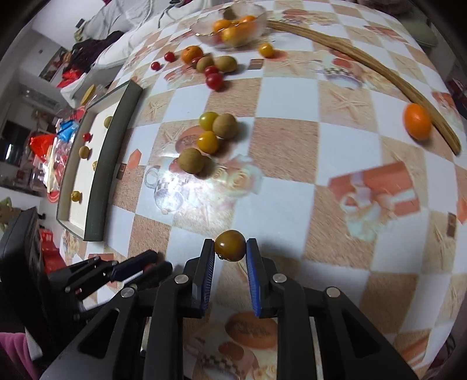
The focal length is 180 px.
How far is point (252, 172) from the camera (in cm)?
16.2
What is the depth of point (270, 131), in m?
0.16
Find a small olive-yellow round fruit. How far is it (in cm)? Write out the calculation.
Pixel: (229, 244)
Edge pixels: (230, 230), (230, 261)
Apparent size = 261 - 230 = 31 px
Physical size ≈ 2.1 cm
Distance = focal length * physical size / apparent size = 180 * 2.1 / 31 = 12.2 cm
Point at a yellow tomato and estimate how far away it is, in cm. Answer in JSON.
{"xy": [266, 50], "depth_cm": 16.9}
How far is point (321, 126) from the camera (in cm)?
14.5
